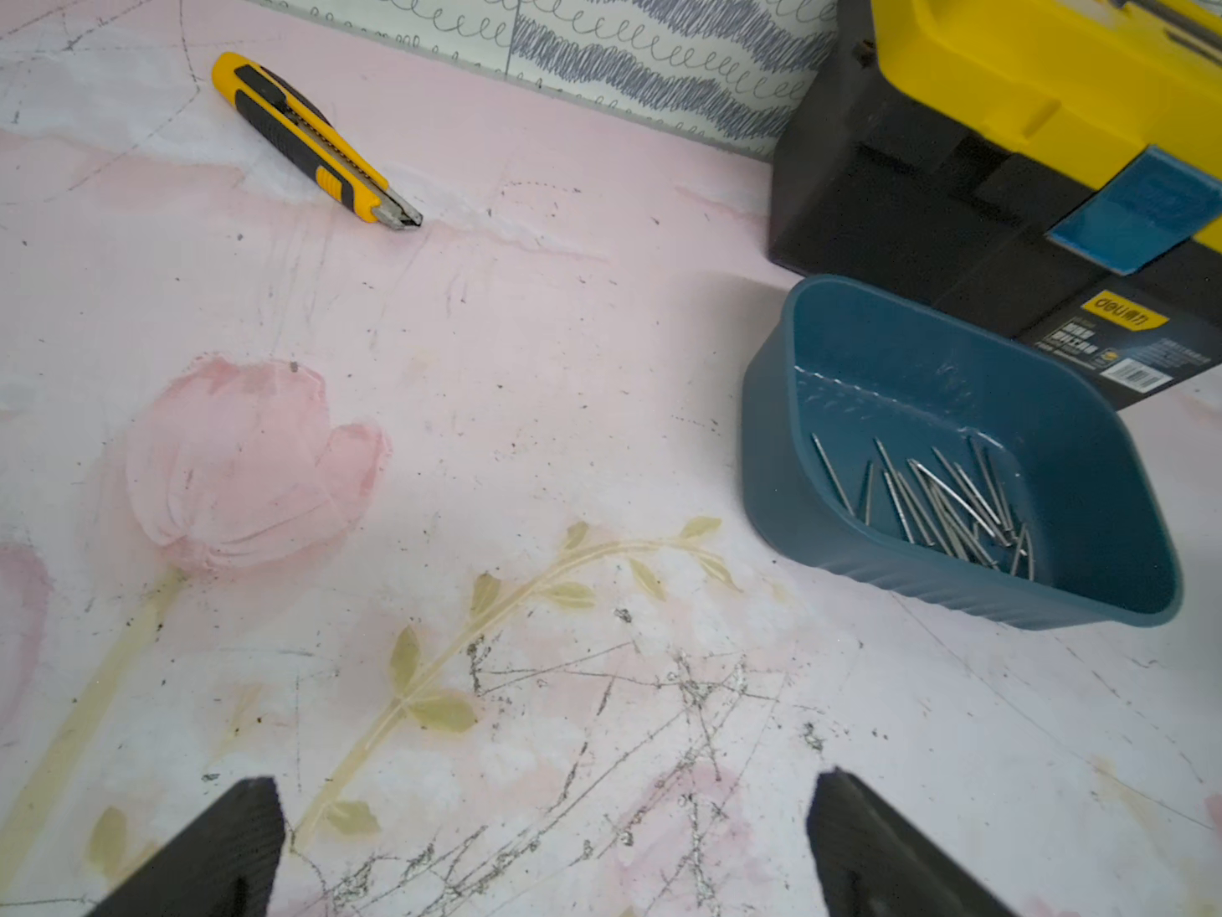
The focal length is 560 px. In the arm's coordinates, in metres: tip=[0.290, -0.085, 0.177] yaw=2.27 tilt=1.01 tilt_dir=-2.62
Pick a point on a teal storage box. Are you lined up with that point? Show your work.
Teal storage box: at (865, 368)
Spot straight below the gripper: (442, 823)
Gap right in the image: about 0.255 m
Gap up in the image: about 0.249 m
Image right, in the arm's axes = (cos(yaw), sin(yaw)) = (cos(2.27), sin(2.27)) = (-0.644, 0.765)
Image up, in the arm's axes = (-sin(yaw), cos(yaw)) = (-0.765, -0.644)
Move = gap right * image right + gap up * image up = 0.255 * (-0.644, 0.765) + 0.249 * (-0.765, -0.644) = (-0.355, 0.035) m
Goal = tip + move = (0.290, -0.085) + (-0.355, 0.035) = (-0.065, -0.050) m
Length of the move = sqrt((-0.355)^2 + 0.035^2) = 0.357 m
Lined up (within 0.02 m)? 0.357 >= 0.02, so no
